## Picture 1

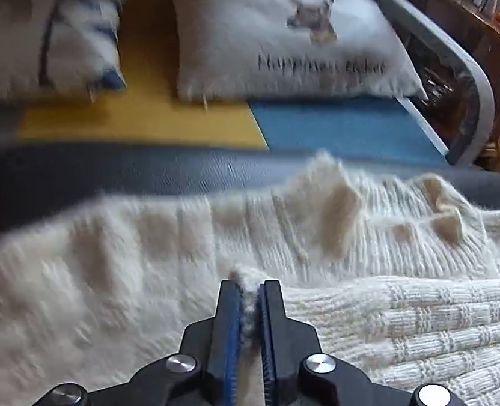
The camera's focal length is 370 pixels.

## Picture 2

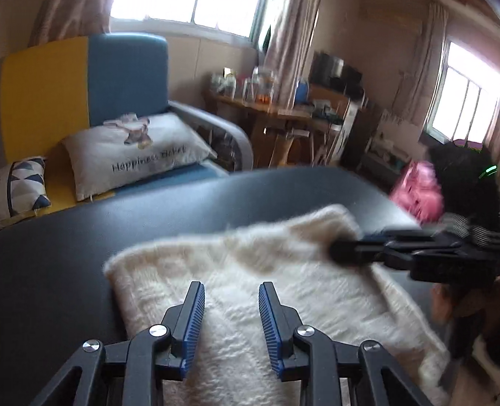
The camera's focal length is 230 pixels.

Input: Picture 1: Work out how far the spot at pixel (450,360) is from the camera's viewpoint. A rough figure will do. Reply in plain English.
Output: Somewhere near 17 cm.
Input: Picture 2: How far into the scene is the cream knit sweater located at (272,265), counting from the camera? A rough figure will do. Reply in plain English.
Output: Estimated at 17 cm.
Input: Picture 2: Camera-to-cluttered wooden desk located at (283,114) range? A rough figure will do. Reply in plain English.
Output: Roughly 116 cm.
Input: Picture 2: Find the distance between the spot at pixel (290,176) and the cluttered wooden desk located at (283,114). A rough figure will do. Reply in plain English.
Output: Around 78 cm.
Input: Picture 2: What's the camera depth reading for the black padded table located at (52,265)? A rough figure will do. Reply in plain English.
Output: Roughly 18 cm.
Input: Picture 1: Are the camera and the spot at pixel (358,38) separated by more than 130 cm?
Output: No.
